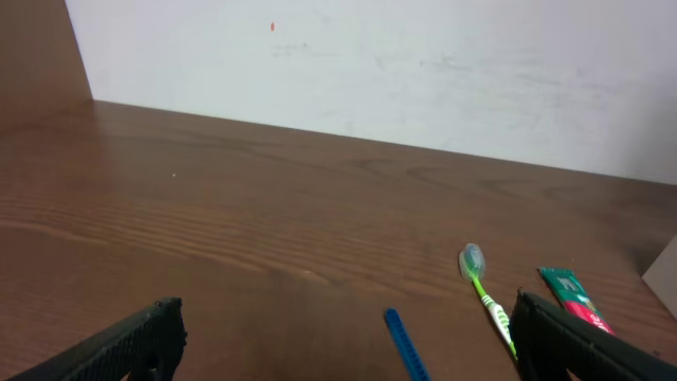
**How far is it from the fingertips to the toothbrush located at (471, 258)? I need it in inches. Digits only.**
11.1

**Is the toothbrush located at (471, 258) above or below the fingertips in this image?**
above

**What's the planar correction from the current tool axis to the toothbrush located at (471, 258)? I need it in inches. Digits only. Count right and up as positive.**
[5.1, -5.5]

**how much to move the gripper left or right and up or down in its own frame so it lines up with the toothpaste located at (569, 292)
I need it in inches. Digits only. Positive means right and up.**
[8.6, -6.2]

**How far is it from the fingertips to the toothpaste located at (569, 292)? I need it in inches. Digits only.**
12.7

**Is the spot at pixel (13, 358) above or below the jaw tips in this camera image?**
below

